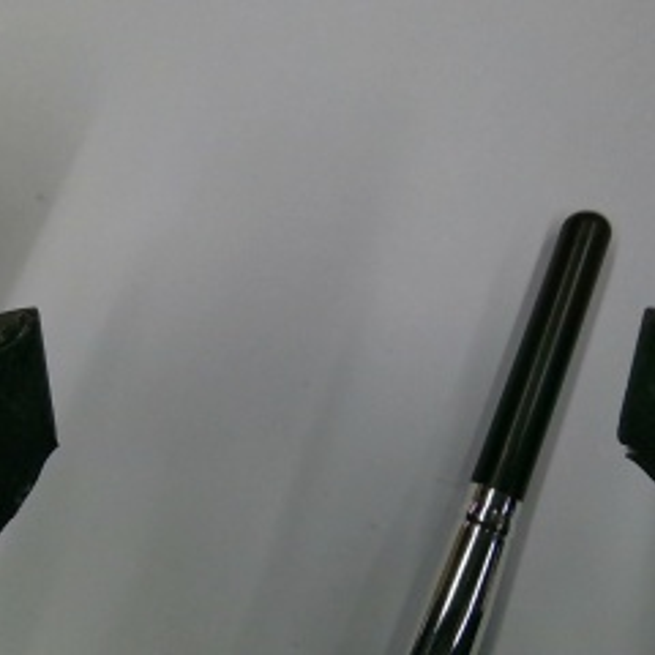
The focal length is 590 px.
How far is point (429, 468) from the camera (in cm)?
14.5
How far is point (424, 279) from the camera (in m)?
0.160
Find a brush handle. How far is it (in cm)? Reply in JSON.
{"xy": [536, 397], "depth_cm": 13.8}
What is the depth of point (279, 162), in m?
0.178
